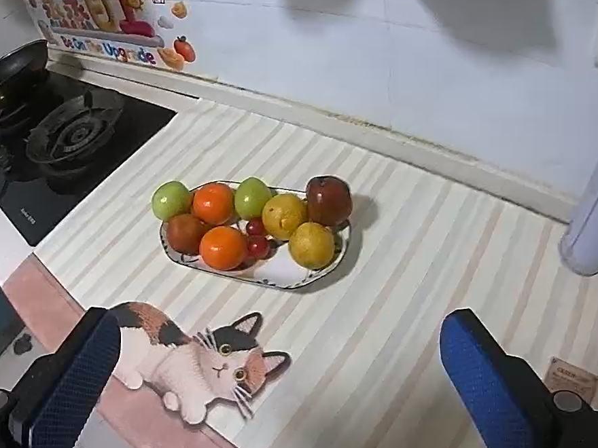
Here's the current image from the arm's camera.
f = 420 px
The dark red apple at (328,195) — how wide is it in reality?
6 centimetres
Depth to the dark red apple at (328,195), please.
52 centimetres
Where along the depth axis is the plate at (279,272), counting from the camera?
55 centimetres
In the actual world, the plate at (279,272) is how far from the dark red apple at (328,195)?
12 centimetres
